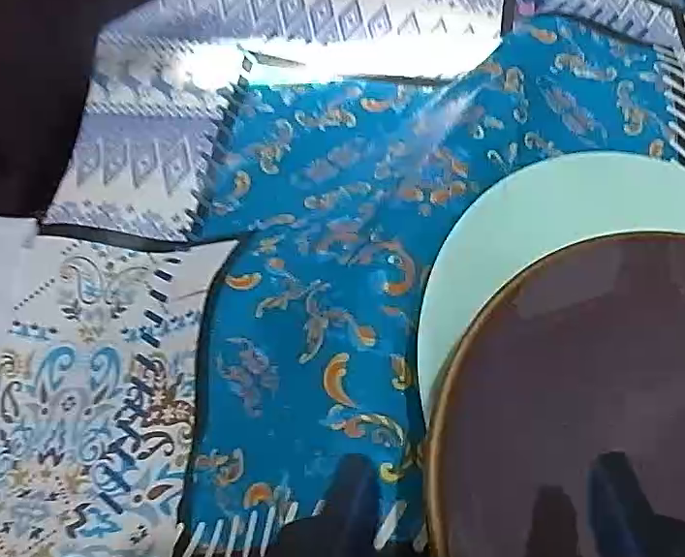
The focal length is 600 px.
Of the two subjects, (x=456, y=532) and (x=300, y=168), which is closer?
(x=456, y=532)

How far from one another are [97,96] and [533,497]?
0.293 m

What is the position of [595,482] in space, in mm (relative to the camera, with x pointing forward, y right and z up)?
(97, 45, -38)

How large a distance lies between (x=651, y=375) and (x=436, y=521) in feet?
0.237

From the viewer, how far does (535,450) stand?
126mm

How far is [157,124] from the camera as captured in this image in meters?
0.295

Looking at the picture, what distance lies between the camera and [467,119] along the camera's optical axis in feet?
0.744

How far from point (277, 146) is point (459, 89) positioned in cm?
9.5

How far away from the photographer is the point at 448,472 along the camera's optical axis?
12.0 centimetres

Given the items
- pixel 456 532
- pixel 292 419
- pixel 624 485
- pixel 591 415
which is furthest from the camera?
pixel 292 419

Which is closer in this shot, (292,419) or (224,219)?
(292,419)

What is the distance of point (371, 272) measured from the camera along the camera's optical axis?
0.183 meters

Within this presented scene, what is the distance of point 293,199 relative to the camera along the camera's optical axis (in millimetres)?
273

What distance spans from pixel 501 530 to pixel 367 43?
0.277 metres

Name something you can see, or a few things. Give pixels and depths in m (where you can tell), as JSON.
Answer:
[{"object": "mint green plate", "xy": [580, 209], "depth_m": 0.190}, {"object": "patchwork blue bedcover", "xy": [389, 161]}]

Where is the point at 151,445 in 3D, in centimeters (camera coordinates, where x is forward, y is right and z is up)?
(21.1, -7.4, -6.0)

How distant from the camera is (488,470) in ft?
0.401

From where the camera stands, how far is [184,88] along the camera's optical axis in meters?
0.306
